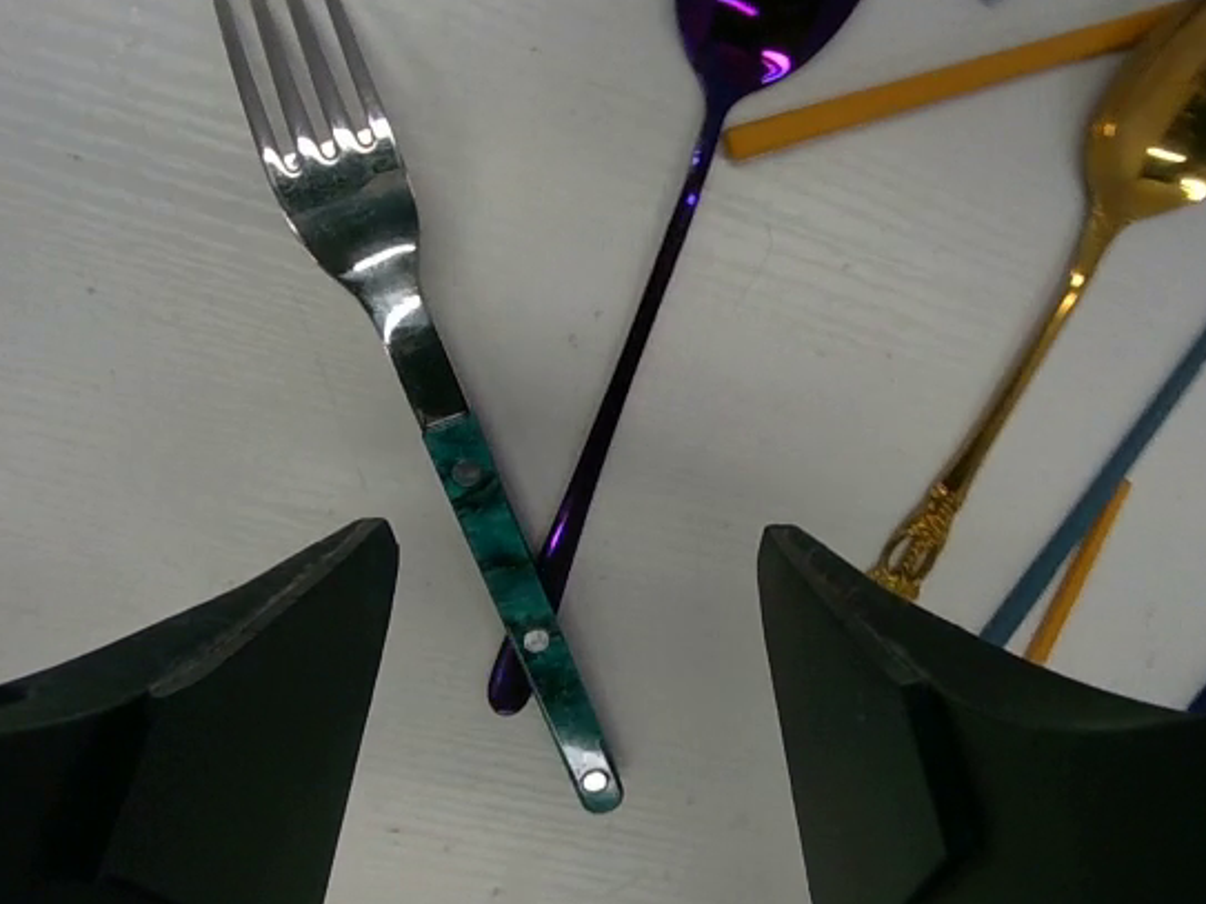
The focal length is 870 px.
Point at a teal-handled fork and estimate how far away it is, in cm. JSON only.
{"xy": [387, 285], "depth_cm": 17.0}
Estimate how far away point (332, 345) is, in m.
0.186
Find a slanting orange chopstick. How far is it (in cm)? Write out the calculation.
Location: (947, 85)
Opposite edges: (725, 146), (1167, 19)
Apparent size = sqrt((1167 - 725)^2 + (146 - 19)^2) = 460 px
Real size: about 10.2 cm
Distance = focal length * real size / apparent size = 870 * 10.2 / 460 = 19.3 cm
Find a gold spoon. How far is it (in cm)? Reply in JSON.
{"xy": [1187, 118], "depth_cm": 18.0}
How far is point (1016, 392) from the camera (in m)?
0.213
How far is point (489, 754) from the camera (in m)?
0.224
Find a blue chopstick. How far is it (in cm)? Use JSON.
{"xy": [1129, 447], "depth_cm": 22.5}
